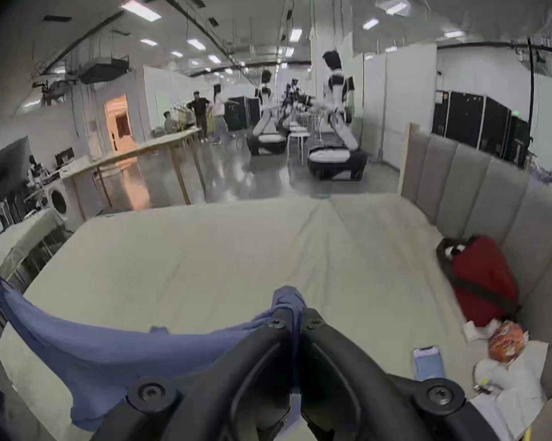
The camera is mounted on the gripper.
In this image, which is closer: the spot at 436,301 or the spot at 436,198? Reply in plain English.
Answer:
Between the spot at 436,301 and the spot at 436,198, the lens is nearest to the spot at 436,301.
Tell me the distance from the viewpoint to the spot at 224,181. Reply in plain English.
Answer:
The distance from the camera to the spot at 224,181 is 2.75 meters.
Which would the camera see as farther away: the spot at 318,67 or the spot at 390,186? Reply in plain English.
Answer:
Of the spot at 318,67 and the spot at 390,186, the camera is farther from the spot at 318,67.
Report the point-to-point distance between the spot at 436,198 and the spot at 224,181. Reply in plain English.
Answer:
A string stretched from the spot at 436,198 to the spot at 224,181 would measure 2.54 meters.
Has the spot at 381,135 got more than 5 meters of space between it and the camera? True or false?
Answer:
false
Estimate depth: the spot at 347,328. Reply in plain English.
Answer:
The depth of the spot at 347,328 is 0.40 meters.
